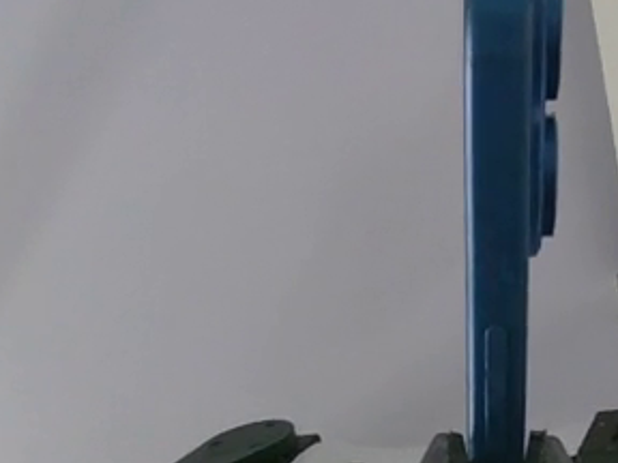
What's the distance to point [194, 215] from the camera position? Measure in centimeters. 79.2 cm
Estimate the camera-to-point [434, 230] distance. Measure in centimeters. 79.9 cm
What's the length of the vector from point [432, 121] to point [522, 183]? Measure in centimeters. 69.3 cm
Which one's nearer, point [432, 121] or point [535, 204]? point [535, 204]
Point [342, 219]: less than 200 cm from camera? yes
